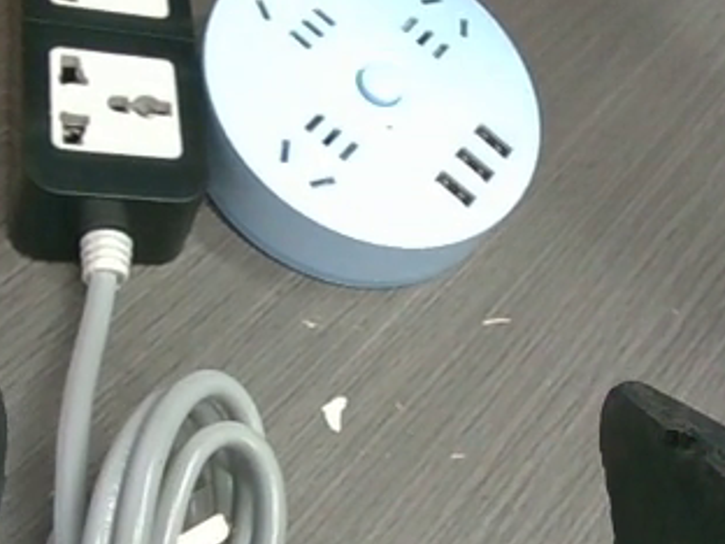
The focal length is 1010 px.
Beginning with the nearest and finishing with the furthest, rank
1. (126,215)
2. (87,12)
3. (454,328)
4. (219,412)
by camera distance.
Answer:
(219,412), (126,215), (87,12), (454,328)

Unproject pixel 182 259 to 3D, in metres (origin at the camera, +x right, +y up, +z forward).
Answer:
(-0.052, 0.004, 0.285)

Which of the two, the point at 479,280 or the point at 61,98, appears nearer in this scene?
the point at 61,98

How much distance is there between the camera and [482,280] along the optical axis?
1.051ft

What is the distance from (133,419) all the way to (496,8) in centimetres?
24.3

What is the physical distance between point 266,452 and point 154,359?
5.7 cm

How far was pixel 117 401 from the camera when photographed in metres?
0.257

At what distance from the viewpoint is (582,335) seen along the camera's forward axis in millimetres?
323

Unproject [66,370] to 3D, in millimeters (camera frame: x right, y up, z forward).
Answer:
(-77, -26, 257)

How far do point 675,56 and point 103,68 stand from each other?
246 millimetres

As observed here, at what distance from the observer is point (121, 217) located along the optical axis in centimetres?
25.7

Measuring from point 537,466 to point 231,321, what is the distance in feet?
0.321

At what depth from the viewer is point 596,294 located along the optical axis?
0.335 meters

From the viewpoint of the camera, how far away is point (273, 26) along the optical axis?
0.967ft

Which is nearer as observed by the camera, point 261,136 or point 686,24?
point 261,136

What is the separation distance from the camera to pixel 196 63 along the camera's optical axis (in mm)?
282

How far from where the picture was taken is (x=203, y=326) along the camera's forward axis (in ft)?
0.909

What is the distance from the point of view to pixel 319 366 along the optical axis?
0.284m

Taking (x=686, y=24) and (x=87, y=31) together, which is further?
(x=686, y=24)

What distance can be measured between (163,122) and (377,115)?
0.211 ft

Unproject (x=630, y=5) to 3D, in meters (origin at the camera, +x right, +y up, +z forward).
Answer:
(0.110, 0.110, 0.420)

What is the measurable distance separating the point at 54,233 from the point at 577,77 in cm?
21.5

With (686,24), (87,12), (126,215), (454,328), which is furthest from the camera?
(686,24)
